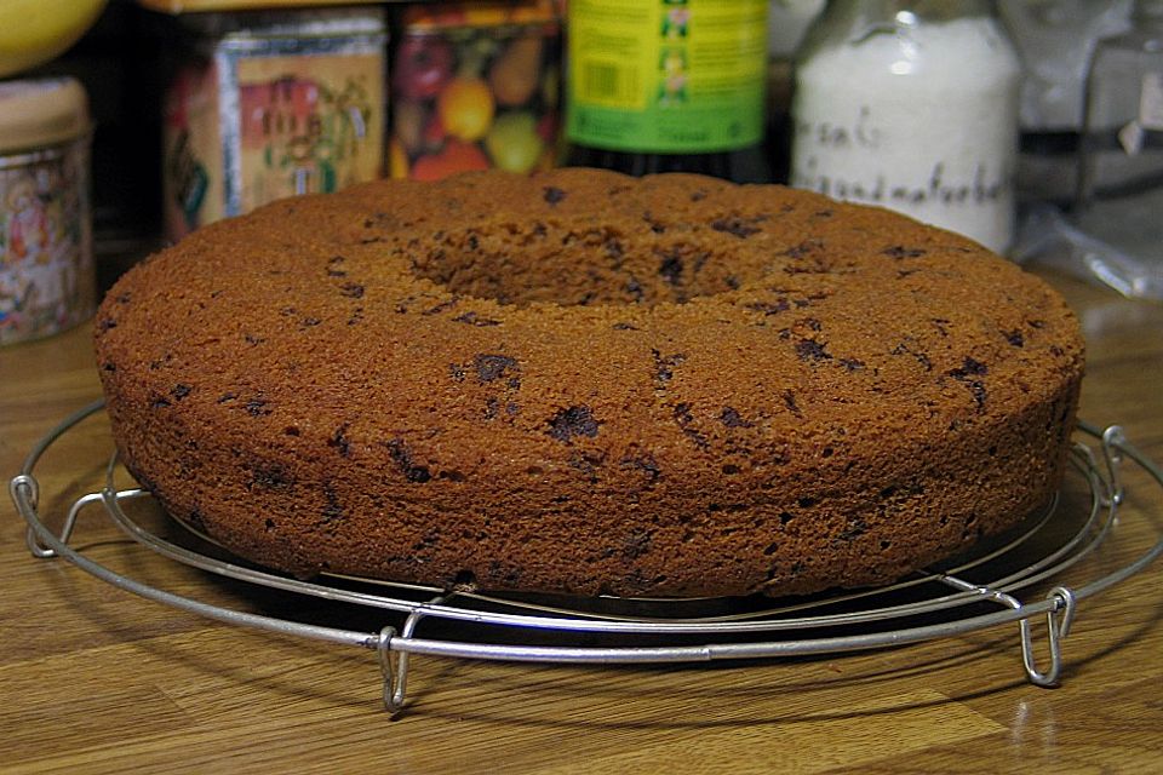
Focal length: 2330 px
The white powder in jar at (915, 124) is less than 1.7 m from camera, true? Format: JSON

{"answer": true}

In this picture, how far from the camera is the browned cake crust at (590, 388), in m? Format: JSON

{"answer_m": 0.583}

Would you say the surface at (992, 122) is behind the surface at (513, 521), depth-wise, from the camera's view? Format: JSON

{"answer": true}

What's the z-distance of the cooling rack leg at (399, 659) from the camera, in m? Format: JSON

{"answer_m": 0.584}

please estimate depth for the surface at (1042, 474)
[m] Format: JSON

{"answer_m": 0.616}

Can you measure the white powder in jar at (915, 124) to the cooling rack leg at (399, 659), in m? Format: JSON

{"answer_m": 0.372}

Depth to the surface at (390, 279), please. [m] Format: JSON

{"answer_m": 0.646}

